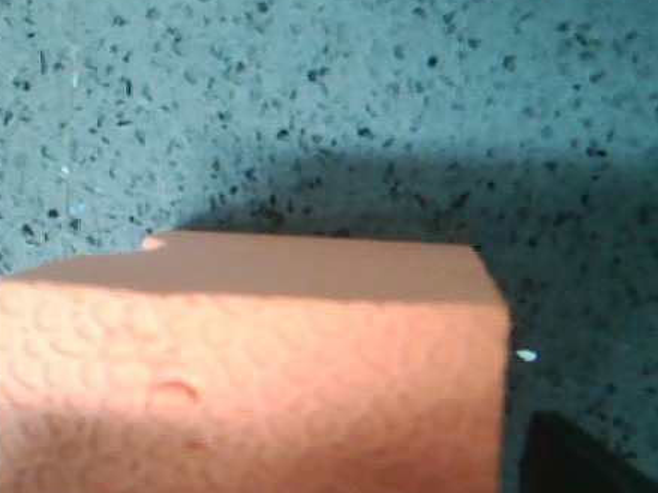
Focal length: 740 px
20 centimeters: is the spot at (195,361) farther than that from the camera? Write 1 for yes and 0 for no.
0
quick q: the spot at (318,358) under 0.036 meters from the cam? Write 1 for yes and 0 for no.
0
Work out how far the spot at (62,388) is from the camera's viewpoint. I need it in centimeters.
About 8.5 centimeters from the camera.
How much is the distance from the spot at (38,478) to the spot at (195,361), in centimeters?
Roughly 2.4 centimeters.
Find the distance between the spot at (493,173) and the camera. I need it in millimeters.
Estimated at 138 millimeters.
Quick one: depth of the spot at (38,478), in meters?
I'd say 0.086 meters.
